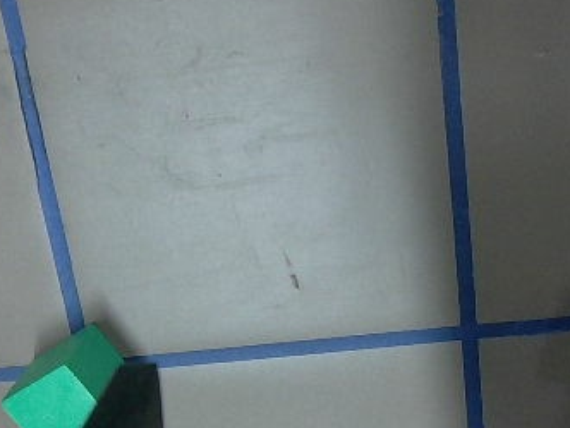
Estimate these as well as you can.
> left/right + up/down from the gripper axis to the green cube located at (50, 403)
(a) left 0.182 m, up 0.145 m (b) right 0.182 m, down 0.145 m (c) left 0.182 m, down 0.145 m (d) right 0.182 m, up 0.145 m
c
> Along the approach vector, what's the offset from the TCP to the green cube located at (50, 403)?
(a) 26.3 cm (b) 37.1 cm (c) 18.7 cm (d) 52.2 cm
a
